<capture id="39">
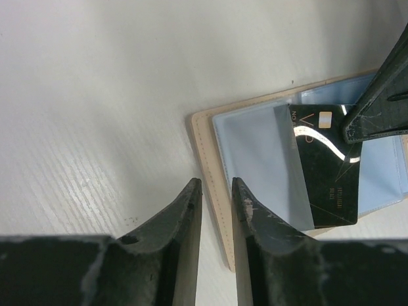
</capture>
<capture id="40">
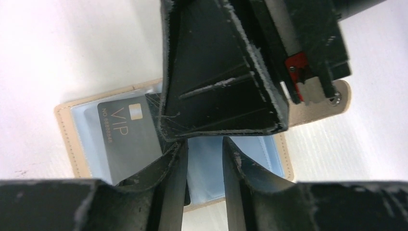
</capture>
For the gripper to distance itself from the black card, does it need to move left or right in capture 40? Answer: right
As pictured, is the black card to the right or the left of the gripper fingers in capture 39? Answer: right
